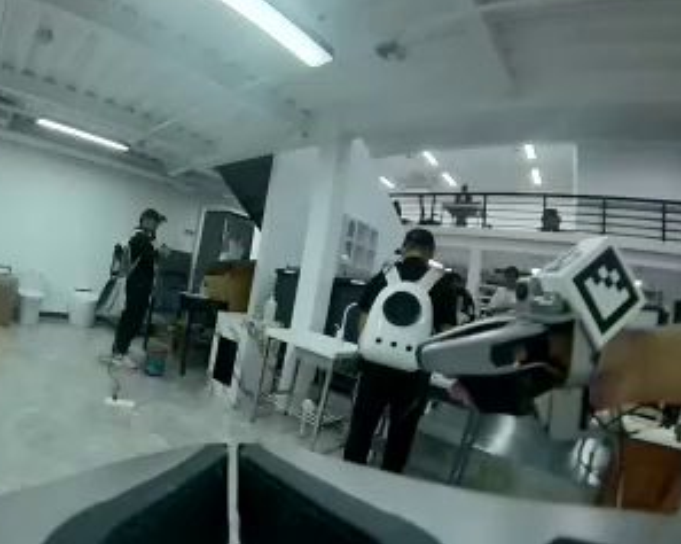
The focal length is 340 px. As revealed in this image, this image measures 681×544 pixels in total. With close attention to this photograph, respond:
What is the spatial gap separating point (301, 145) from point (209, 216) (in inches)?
69.95

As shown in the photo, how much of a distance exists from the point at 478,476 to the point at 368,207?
3.862 m

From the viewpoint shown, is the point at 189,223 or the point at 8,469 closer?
the point at 8,469

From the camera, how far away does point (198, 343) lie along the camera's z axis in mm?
3954

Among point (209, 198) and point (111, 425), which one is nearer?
point (111, 425)

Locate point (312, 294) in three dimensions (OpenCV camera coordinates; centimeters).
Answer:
(-24.2, 20.9, 314.8)

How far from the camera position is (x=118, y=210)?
462.3 cm

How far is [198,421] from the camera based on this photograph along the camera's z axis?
2.436m

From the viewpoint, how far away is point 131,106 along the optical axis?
10.615 feet

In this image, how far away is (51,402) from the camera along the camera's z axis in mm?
1826

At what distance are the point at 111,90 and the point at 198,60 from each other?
1441 millimetres

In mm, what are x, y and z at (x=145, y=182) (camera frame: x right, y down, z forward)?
(-3147, -1531, 4972)

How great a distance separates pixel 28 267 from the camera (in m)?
3.539

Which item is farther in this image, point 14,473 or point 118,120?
point 118,120

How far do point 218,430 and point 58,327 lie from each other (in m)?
3.146

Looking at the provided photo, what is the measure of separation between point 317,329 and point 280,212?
57.33 inches

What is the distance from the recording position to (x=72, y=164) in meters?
3.926

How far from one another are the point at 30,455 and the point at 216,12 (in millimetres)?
3037

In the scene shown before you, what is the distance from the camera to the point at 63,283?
3996mm

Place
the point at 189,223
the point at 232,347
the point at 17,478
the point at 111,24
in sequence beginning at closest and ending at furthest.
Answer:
the point at 17,478
the point at 111,24
the point at 232,347
the point at 189,223

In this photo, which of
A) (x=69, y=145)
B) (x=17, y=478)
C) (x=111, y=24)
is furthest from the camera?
(x=69, y=145)

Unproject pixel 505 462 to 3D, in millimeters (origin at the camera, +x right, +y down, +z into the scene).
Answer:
(1362, 1453, 2563)

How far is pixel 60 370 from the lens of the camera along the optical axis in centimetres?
241.2
